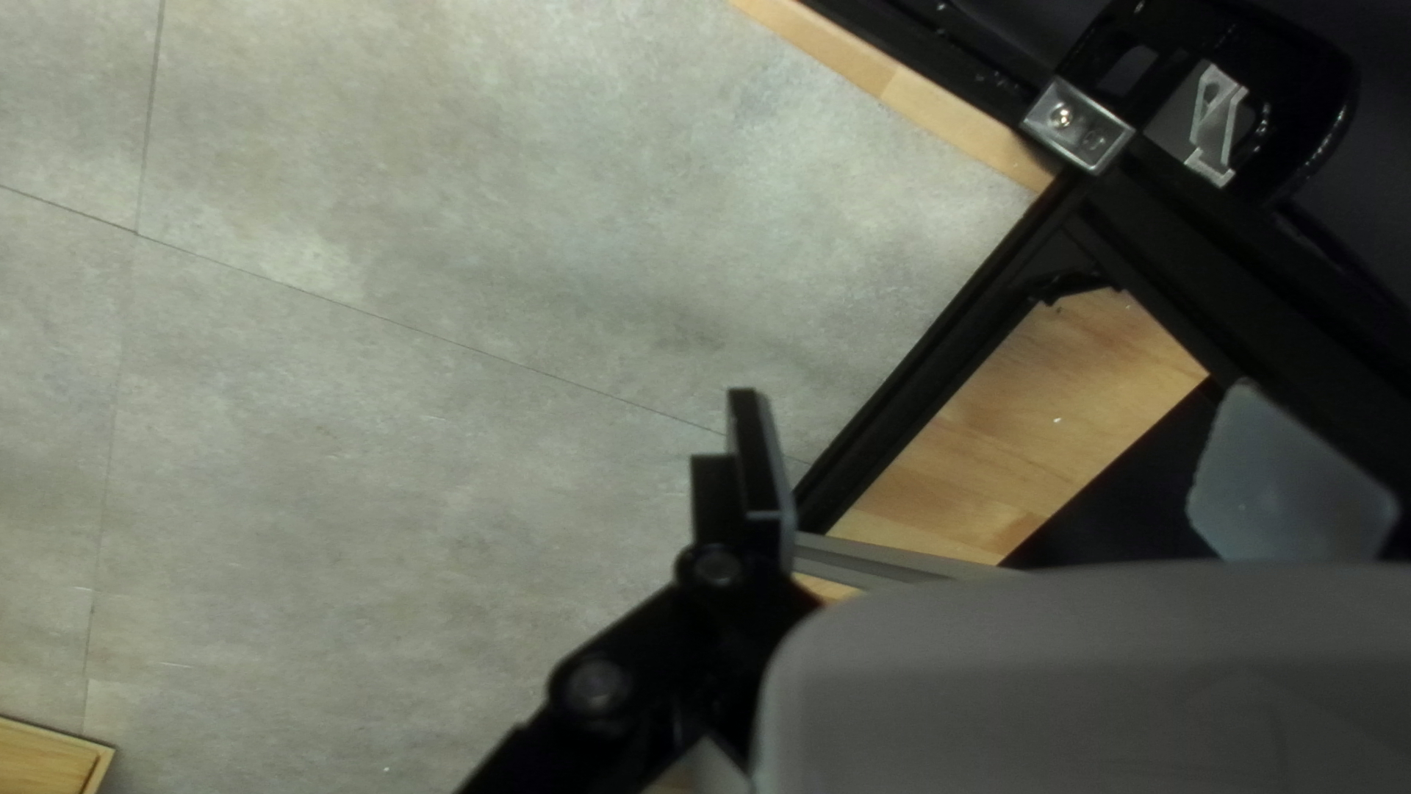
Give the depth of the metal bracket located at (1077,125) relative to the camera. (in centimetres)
It's roughly 29.3 centimetres from the lens.
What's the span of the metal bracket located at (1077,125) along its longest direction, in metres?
close to 0.035 metres
